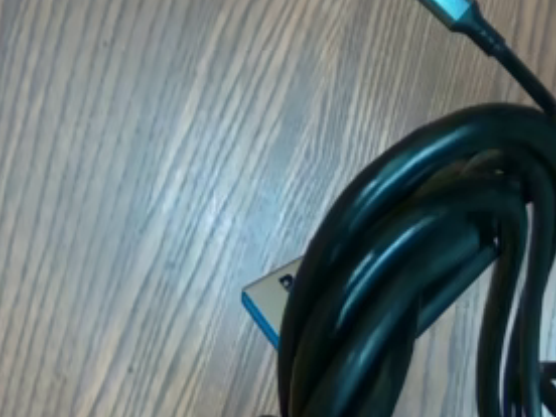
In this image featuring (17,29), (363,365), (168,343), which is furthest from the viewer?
(17,29)

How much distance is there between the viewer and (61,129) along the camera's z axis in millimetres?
375

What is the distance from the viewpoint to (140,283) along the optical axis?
0.36 meters

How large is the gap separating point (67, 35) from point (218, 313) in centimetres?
17.9

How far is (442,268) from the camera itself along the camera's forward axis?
0.08 m

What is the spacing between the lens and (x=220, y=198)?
366 mm

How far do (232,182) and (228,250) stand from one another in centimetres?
3.8

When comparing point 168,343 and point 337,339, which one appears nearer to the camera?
point 337,339

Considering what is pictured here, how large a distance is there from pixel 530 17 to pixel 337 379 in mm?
351

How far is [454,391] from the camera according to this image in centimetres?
34.7

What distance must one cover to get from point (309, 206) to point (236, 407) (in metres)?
0.12

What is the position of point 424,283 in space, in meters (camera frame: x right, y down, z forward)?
(0.019, 0.009, 0.082)

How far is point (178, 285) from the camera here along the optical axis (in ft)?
1.18

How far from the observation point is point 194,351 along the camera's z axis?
356 mm

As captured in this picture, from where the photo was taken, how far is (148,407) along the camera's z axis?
1.157ft

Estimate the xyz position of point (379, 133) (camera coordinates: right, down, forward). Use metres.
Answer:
(0.058, -0.042, 0.367)

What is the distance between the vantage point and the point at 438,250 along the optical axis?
84 millimetres

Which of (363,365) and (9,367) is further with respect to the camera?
(9,367)

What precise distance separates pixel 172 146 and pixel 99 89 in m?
0.05

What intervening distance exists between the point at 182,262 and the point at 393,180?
285 millimetres

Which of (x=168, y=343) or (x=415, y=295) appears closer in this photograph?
(x=415, y=295)

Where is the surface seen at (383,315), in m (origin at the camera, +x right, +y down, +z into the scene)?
(0.013, 0.013, 0.079)

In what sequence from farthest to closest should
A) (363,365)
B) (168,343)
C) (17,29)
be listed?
(17,29) → (168,343) → (363,365)
